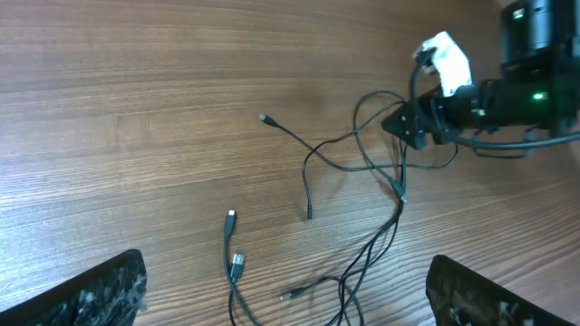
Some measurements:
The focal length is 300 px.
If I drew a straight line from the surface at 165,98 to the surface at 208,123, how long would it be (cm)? About 6.9 centimeters.
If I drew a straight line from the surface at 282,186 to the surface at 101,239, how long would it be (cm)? About 23.2 centimeters.
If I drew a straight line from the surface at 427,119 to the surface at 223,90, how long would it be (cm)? About 29.1 centimeters.
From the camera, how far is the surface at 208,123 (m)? About 0.422 meters.
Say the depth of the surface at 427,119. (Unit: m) About 0.374 meters.
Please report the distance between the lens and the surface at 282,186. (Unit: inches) About 16.9 inches.
